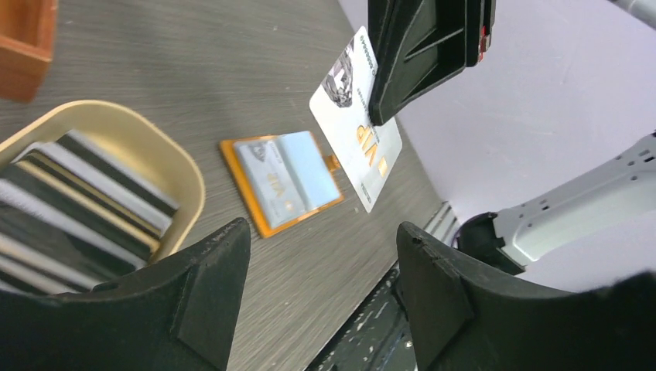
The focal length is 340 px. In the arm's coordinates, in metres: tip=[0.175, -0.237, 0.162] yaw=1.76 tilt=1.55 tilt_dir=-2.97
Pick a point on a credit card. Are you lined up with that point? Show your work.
Credit card: at (261, 158)
Where the gripper would land if it went straight down: (163, 304)
Offset right in the picture ≈ 0.047 m
Offset up in the picture ≈ 0.160 m
Picture right, in the arm's axes = (cos(yaw), sin(yaw)) = (cos(1.76), sin(1.76)) = (-0.188, 0.982)
Picture up, in the arm's axes = (-sin(yaw), cos(yaw)) = (-0.982, -0.188)
Move = offset right * picture right + offset up * picture up = 0.047 * (-0.188, 0.982) + 0.160 * (-0.982, -0.188) = (-0.166, 0.016) m
New position = tip + move = (0.175, -0.237) + (-0.166, 0.016) = (0.009, -0.221) m
Length of the move = sqrt((-0.166)^2 + 0.016^2) = 0.167 m
Lined up (within 0.02 m)? 0.167 >= 0.02, so no
